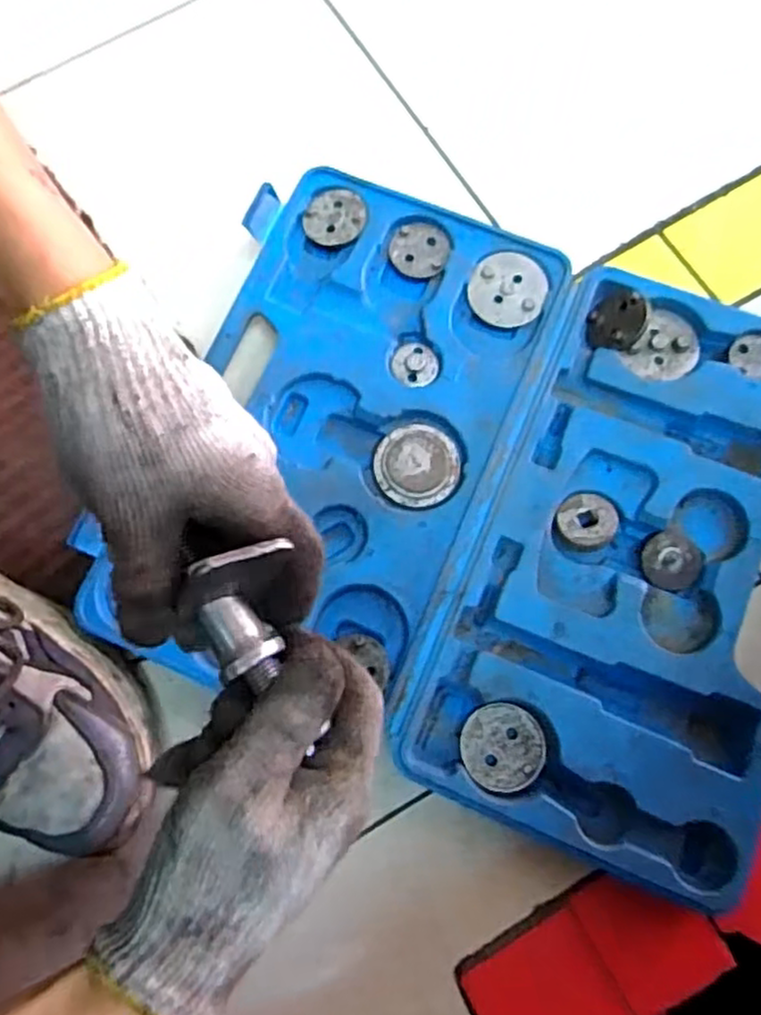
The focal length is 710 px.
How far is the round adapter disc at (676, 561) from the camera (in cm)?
42.1
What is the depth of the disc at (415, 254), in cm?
48.8
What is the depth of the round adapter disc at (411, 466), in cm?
43.7
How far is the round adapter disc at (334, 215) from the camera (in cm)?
49.0
